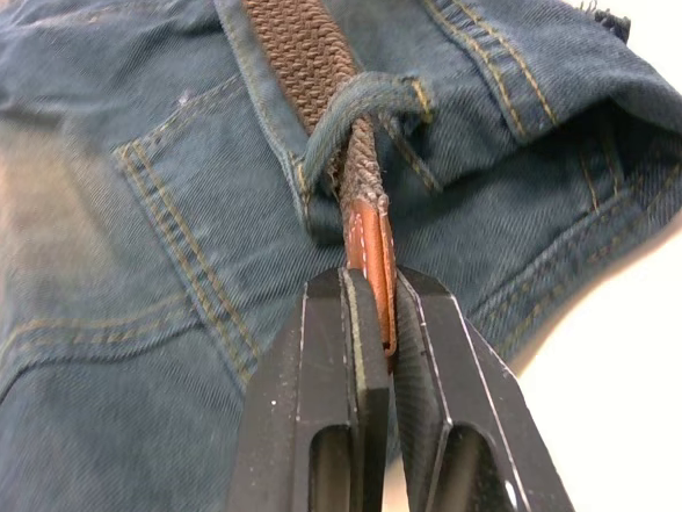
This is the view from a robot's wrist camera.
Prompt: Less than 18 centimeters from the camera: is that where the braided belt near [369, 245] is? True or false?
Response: True.

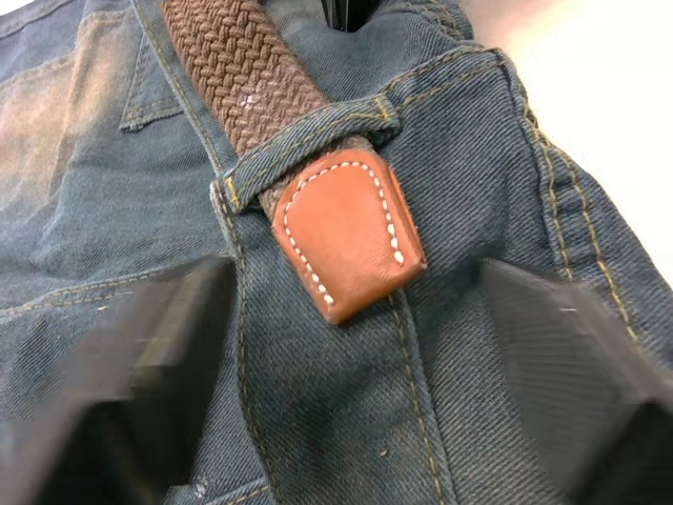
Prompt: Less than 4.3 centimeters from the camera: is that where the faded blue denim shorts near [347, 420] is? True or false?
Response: False.

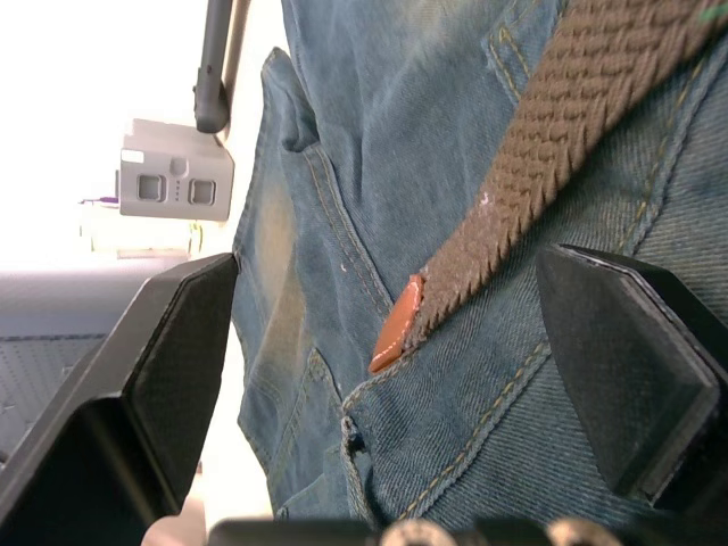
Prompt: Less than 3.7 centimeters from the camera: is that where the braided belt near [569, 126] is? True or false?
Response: False.

